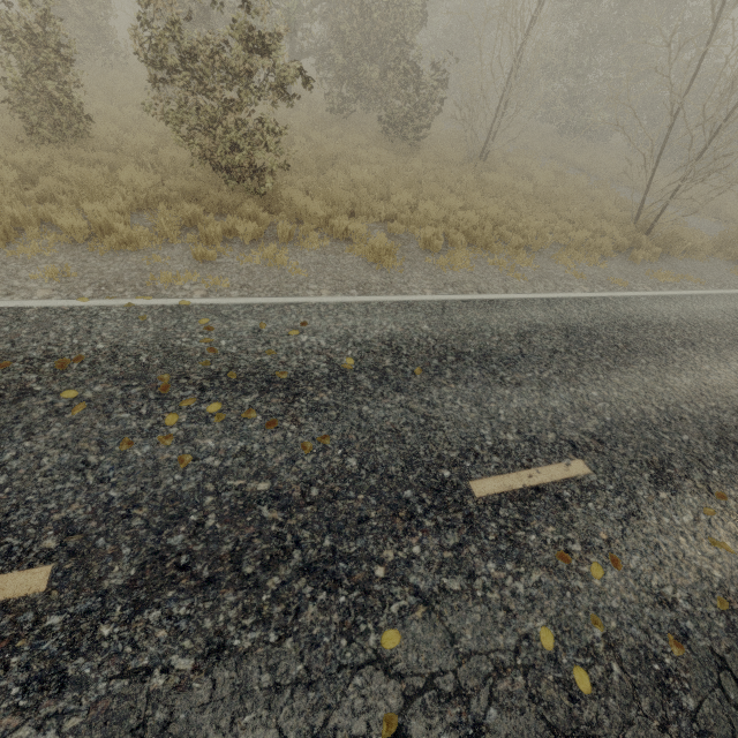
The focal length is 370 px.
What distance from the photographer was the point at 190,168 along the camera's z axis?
30.4ft

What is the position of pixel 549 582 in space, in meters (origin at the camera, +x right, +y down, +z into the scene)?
(1.56, 1.84, 3.18)

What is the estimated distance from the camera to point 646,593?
3260 millimetres

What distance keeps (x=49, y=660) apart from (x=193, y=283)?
16.2 feet

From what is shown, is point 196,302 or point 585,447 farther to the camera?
point 196,302

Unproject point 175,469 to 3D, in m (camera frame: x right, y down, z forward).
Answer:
(-1.75, 0.91, 3.34)

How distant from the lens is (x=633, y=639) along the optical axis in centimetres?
297

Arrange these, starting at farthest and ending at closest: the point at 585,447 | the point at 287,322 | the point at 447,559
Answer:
1. the point at 287,322
2. the point at 585,447
3. the point at 447,559

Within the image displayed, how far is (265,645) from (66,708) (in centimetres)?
114

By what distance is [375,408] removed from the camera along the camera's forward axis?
169 inches

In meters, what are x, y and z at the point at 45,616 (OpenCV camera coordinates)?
(-2.15, 1.64, 2.45)

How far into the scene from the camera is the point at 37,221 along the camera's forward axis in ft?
20.9

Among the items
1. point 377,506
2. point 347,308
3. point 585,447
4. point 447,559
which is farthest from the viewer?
point 347,308

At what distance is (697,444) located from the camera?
187 inches

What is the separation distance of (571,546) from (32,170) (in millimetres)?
11234

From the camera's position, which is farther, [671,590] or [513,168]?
[513,168]

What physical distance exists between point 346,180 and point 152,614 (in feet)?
34.3

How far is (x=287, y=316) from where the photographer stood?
543 cm

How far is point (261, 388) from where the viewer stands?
167 inches

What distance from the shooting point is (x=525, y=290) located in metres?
7.71

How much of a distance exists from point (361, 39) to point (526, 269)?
486 inches

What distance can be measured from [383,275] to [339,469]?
4.62 m
